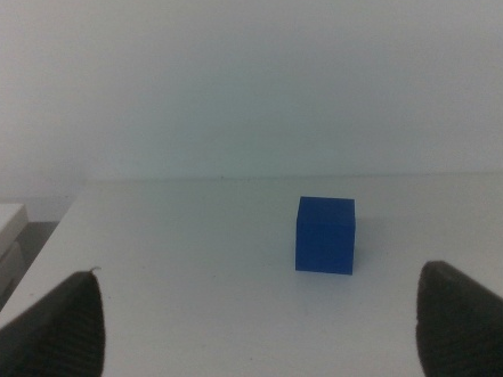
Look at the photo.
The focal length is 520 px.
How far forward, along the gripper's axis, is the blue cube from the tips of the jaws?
About 29.5 cm
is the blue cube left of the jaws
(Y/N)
N
